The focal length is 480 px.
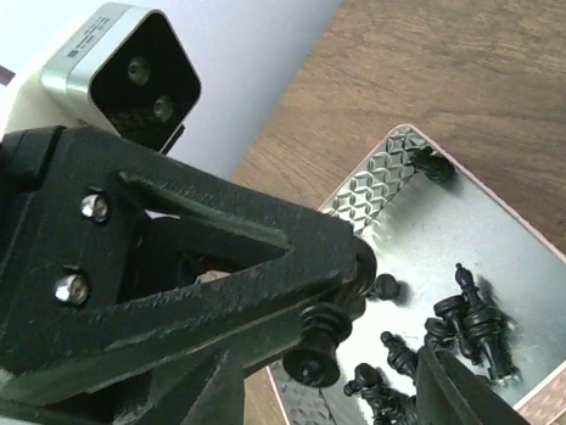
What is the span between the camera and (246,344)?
13.0 cm

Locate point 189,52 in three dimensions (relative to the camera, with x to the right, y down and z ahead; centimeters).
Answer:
(-9.9, -17.0, 51.3)

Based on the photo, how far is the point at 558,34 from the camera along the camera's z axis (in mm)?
293

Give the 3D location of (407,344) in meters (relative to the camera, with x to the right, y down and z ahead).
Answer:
(0.076, 0.081, 0.287)

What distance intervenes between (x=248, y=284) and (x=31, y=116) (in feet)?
0.305

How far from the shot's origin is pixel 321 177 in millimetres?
410

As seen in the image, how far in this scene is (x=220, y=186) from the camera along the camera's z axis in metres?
0.123

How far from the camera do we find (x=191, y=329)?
10.6 centimetres

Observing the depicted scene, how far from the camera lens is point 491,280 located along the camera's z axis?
10.37 inches

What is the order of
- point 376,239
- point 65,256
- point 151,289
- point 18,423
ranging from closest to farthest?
point 65,256, point 151,289, point 376,239, point 18,423

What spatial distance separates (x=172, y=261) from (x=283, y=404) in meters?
0.167

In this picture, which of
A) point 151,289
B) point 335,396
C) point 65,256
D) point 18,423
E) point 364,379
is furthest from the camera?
point 18,423

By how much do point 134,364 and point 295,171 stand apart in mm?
343

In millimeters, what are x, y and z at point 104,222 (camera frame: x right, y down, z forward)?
(-44, 2, 121)

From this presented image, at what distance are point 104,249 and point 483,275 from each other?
0.220 meters

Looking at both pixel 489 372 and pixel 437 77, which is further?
pixel 437 77

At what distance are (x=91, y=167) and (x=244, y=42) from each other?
452 mm

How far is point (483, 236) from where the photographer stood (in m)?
0.277

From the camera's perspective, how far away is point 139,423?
6.7cm

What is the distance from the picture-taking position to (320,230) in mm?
116

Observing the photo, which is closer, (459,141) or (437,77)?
(459,141)

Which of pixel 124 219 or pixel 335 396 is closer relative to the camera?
pixel 124 219

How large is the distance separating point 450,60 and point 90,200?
1.030ft
